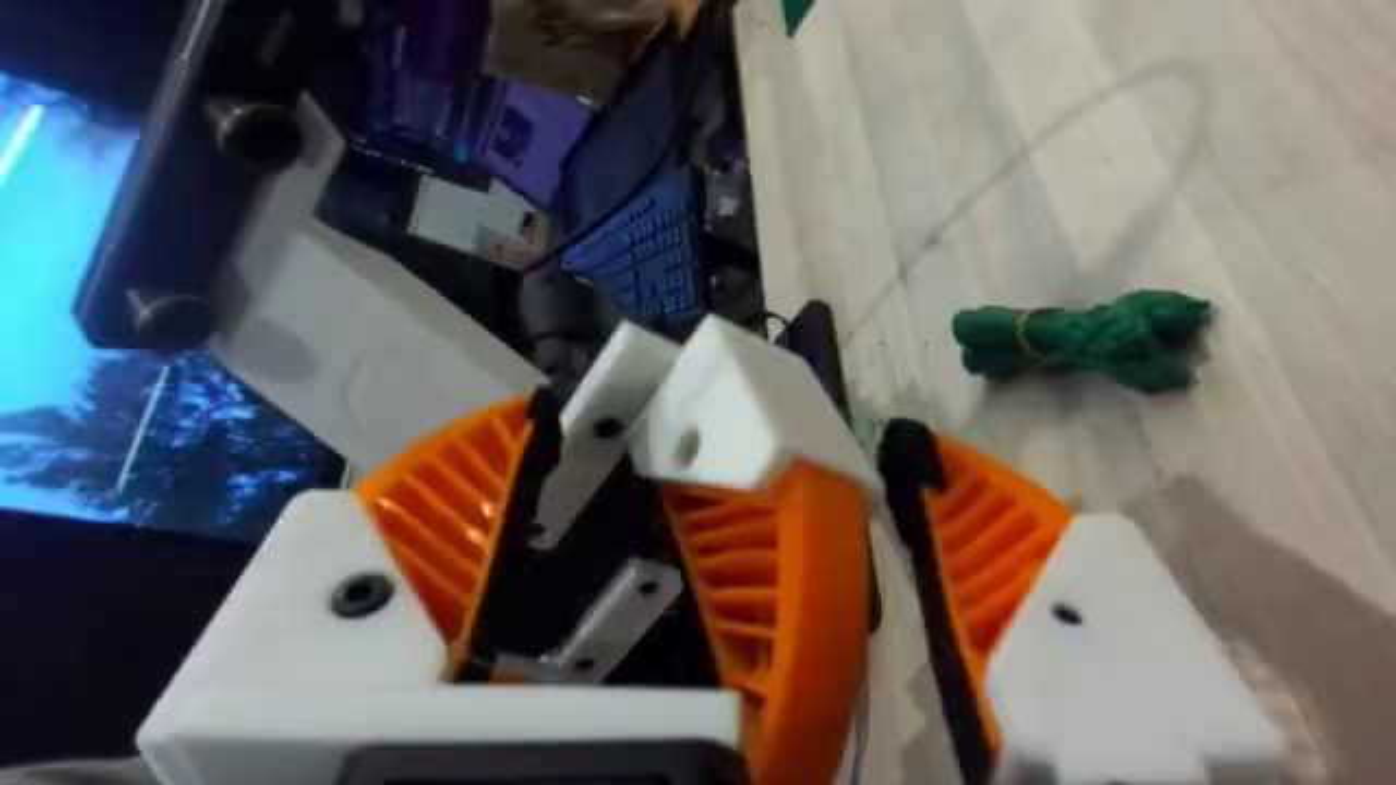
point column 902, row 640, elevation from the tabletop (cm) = 0.0
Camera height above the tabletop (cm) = 23.4
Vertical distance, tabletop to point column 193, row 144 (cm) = 29.2
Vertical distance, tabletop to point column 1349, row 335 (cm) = 0.0
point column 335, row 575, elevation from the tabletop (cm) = 23.2
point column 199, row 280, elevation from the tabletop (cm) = 28.6
